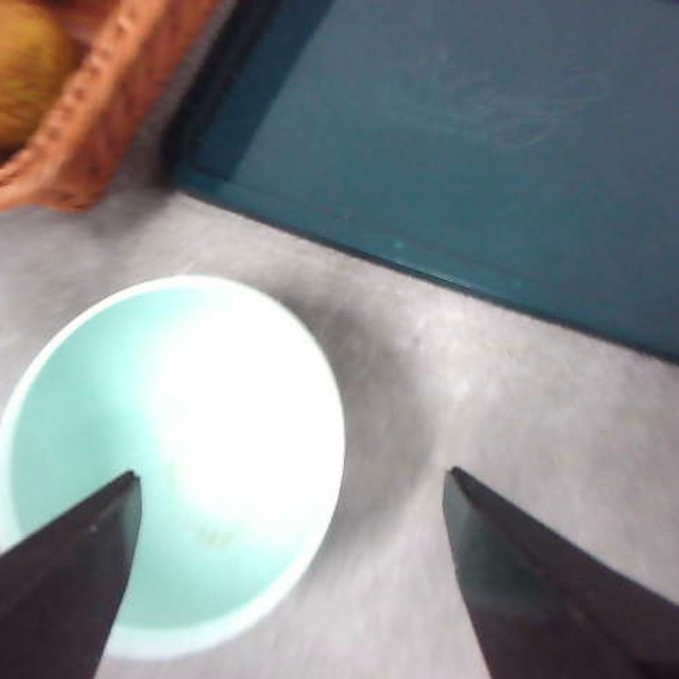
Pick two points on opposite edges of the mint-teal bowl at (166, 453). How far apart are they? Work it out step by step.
Actual size ≈ 11.5 cm
Edges: (54, 337), (295, 584)
Apparent size = √((295 − 54)² + (584 − 337)²) = 345 px
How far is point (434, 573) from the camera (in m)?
0.225
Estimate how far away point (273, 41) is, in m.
0.311
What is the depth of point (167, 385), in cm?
26.7
